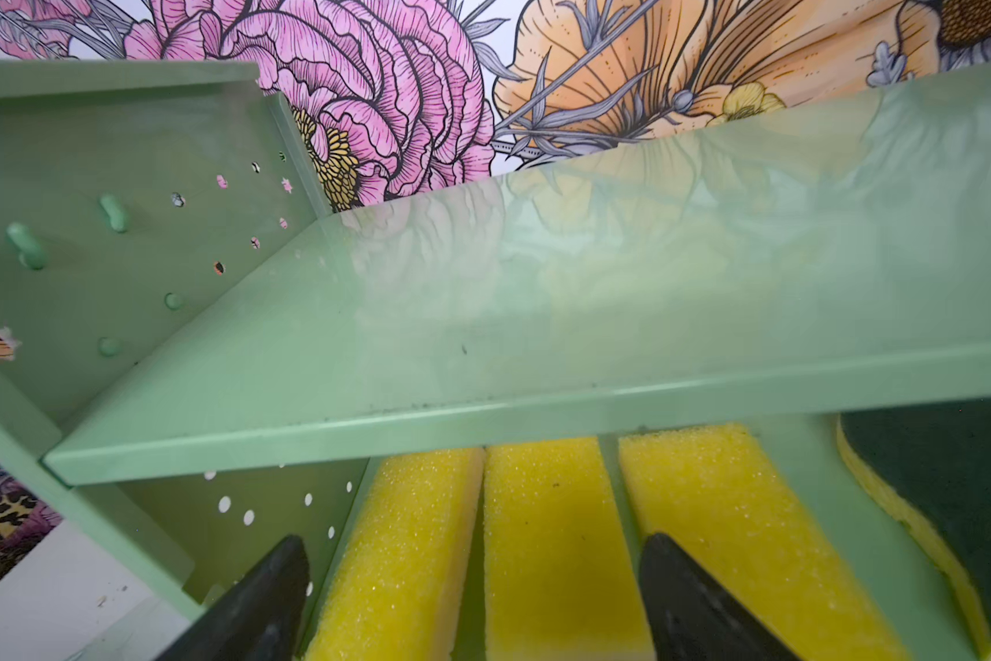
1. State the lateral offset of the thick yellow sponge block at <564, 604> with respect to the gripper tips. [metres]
0.039 m right
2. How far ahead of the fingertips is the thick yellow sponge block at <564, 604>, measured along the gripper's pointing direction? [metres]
0.037 m
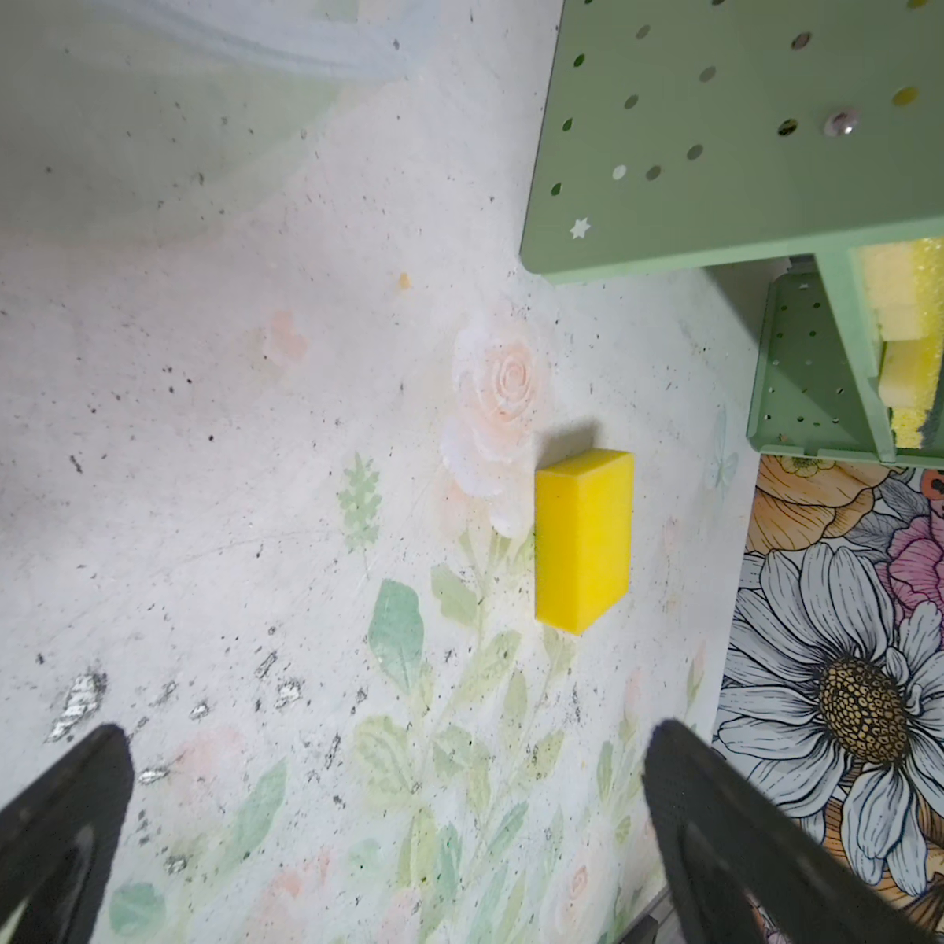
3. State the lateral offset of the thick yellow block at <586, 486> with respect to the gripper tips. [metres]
0.105 m right
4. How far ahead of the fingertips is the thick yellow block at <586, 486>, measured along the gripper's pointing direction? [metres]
0.182 m
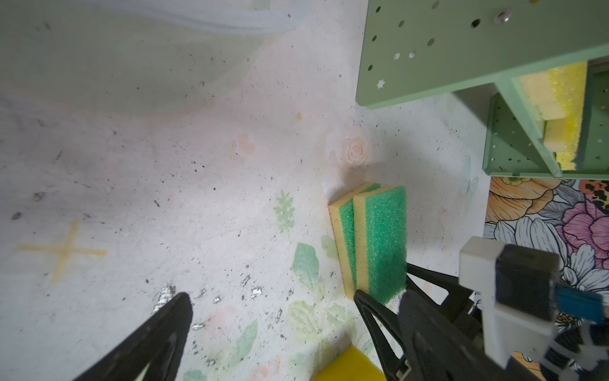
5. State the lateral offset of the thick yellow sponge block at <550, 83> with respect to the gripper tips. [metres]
0.187 m right
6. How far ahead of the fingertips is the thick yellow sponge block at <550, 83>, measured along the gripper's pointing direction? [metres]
0.106 m
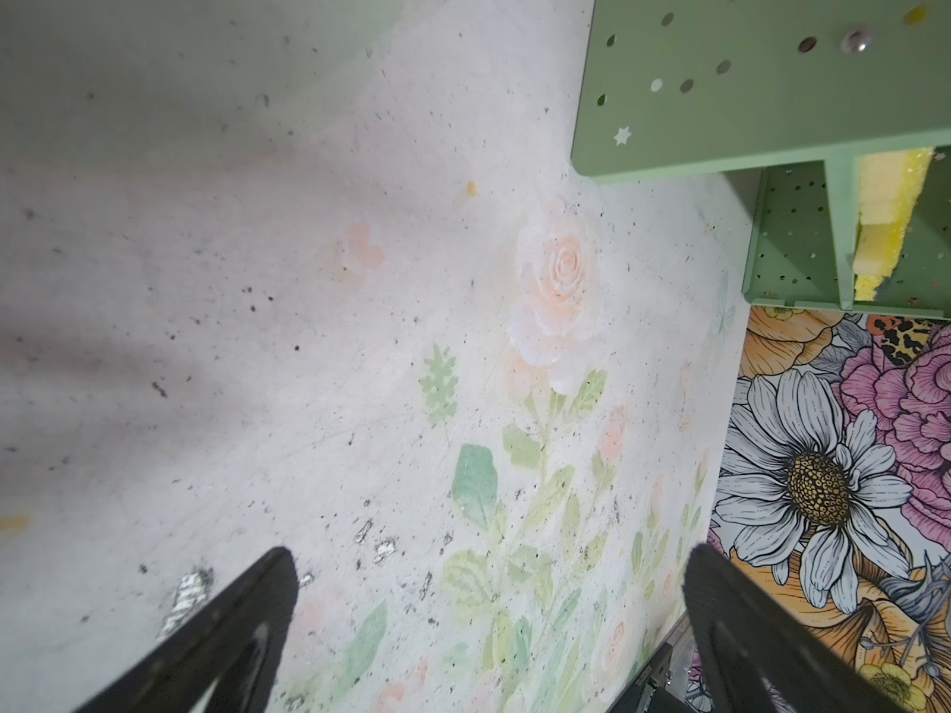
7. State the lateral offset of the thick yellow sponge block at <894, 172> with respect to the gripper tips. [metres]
0.178 m right
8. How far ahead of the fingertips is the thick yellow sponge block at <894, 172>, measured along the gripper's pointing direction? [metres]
0.125 m
